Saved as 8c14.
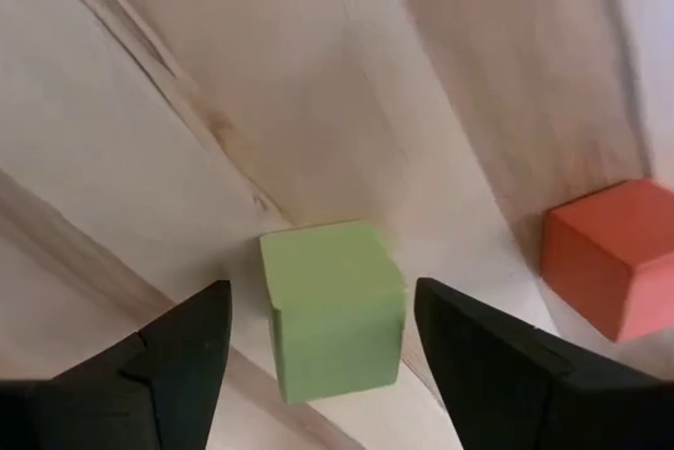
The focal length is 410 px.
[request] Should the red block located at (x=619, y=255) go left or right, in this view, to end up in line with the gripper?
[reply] left
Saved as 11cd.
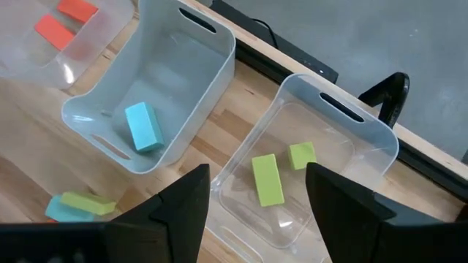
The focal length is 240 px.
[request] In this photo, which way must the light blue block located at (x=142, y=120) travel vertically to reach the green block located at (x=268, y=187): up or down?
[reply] down
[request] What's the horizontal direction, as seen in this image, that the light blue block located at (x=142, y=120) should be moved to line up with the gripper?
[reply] right
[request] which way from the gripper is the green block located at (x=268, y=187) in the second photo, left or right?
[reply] right
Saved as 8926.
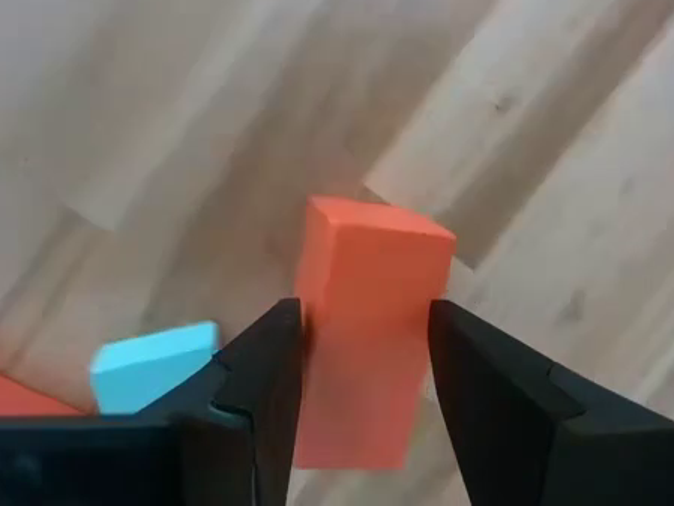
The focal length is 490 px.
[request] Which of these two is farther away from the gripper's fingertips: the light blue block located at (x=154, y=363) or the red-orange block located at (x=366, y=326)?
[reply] the light blue block
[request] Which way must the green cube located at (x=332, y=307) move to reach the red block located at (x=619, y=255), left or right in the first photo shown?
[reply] right
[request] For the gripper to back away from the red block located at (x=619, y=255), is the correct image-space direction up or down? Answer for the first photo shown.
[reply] down
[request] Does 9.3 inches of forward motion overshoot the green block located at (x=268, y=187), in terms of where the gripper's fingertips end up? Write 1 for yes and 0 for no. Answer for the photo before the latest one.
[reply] 1
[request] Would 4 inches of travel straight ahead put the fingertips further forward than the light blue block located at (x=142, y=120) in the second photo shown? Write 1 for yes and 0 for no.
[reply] 0
